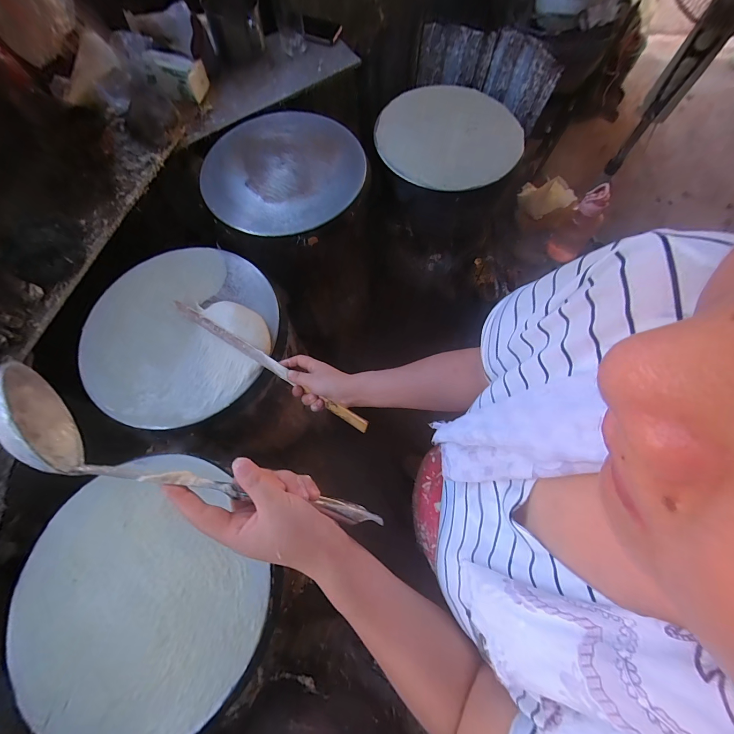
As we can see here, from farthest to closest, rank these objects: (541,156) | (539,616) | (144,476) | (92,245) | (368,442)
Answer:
1. (541,156)
2. (368,442)
3. (92,245)
4. (144,476)
5. (539,616)

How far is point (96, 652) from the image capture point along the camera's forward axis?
43.9 centimetres

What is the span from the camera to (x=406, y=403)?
0.457 meters

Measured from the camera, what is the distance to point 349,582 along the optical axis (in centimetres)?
26.9

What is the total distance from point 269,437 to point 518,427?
727 millimetres

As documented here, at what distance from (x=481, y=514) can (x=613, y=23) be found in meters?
2.125

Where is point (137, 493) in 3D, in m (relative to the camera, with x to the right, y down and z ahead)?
(-0.362, 0.200, 0.499)

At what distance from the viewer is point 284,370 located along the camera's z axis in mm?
533

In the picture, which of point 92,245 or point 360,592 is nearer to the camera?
point 360,592

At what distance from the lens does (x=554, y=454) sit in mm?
211

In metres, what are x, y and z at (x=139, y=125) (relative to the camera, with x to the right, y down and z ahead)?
(-0.531, -0.563, 0.739)

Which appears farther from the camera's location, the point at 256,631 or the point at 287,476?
the point at 256,631

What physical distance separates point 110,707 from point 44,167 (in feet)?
3.239

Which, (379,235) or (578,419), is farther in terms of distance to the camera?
(379,235)

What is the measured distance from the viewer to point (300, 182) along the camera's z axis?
69.2cm

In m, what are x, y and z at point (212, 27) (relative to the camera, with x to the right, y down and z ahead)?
(-0.380, -0.838, 0.781)

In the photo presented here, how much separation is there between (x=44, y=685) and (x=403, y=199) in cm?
108.6

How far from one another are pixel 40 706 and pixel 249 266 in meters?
0.722

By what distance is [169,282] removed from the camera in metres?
0.606

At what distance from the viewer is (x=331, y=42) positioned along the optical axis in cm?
84.1

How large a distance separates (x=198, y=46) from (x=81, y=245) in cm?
55.1

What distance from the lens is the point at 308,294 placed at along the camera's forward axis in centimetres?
87.5

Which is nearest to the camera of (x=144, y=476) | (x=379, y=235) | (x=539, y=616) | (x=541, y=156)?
(x=539, y=616)
